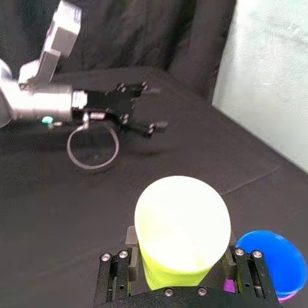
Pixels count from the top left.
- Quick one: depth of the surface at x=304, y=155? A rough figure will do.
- ~0.77 meters
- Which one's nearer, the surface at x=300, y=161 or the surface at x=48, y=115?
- the surface at x=48, y=115
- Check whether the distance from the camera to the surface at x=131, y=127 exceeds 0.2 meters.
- yes
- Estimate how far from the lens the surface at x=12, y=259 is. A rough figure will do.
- ~0.31 meters
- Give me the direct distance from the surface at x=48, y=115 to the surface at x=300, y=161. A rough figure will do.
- ~0.74 meters
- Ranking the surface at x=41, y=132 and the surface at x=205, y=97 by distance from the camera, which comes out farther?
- the surface at x=205, y=97
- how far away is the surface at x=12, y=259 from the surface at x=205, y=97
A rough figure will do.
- ~0.80 meters
